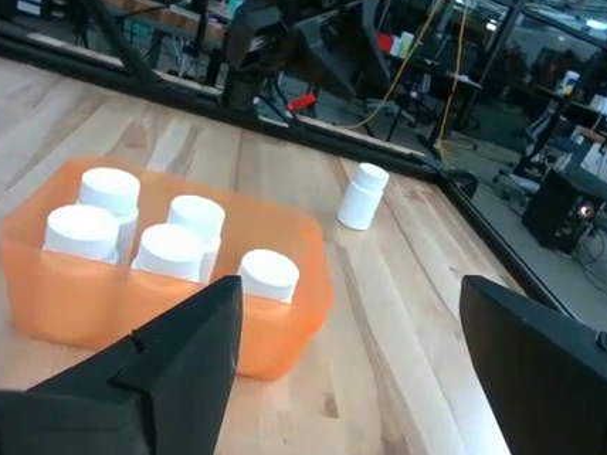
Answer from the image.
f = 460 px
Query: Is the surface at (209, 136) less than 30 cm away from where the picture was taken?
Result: No
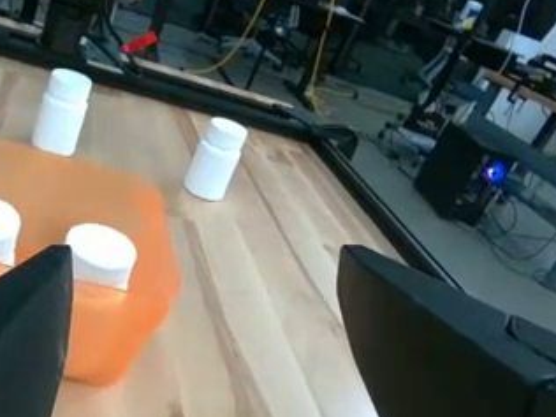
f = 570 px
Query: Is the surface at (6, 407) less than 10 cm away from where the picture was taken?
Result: Yes
